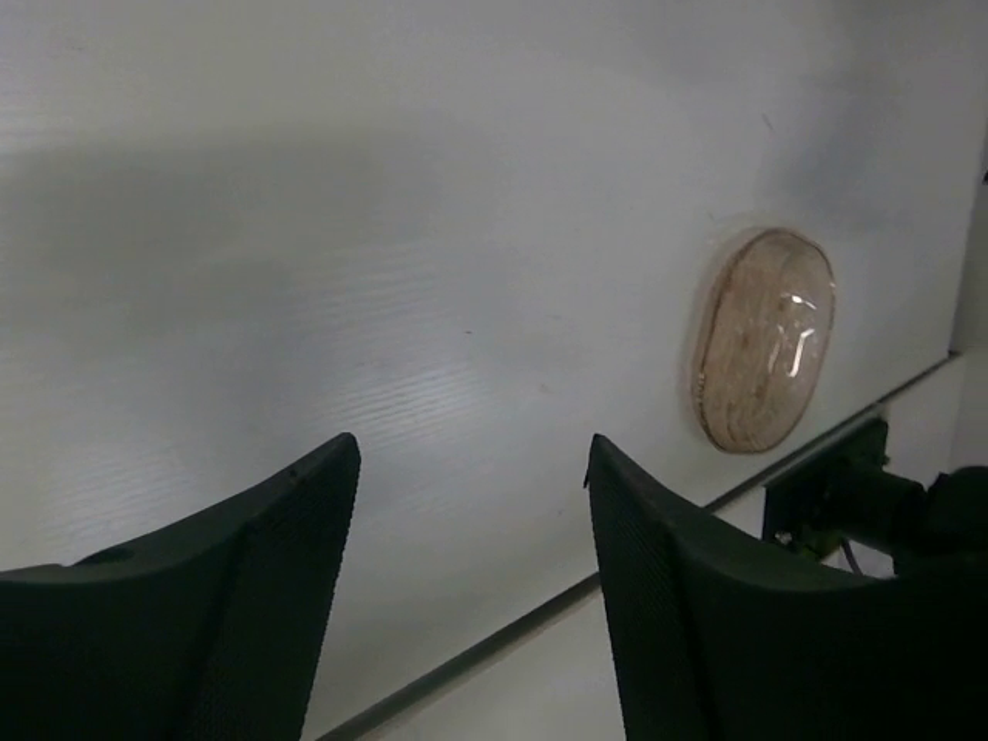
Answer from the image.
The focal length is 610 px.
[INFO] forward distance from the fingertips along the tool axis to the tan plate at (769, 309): 21.2 cm
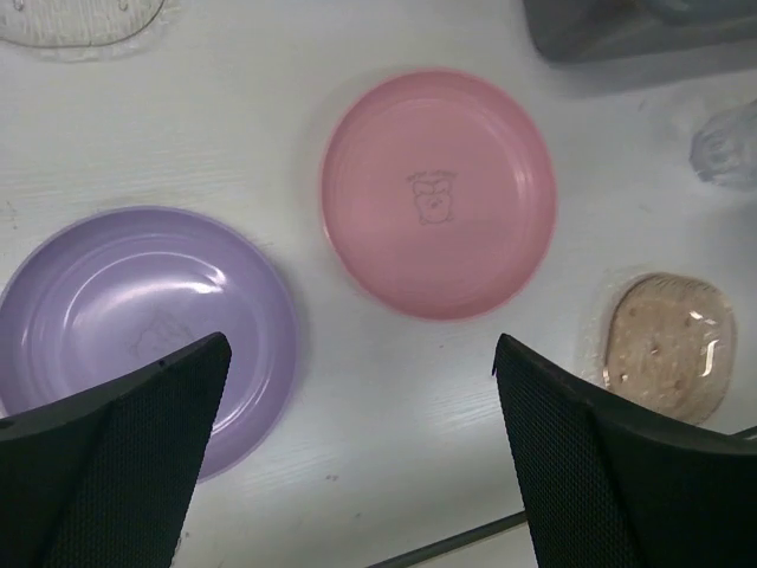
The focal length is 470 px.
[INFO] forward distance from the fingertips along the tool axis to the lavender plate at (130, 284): 13.0 cm
